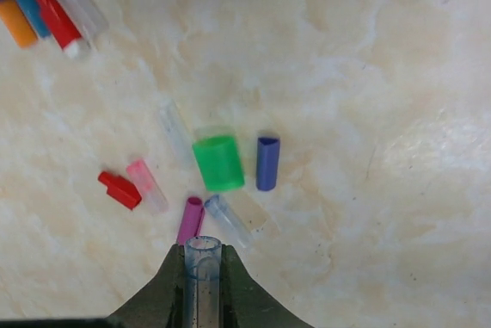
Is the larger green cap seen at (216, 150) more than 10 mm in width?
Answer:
Yes
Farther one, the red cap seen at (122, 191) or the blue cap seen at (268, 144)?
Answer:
red cap
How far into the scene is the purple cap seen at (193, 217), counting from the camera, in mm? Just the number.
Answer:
253
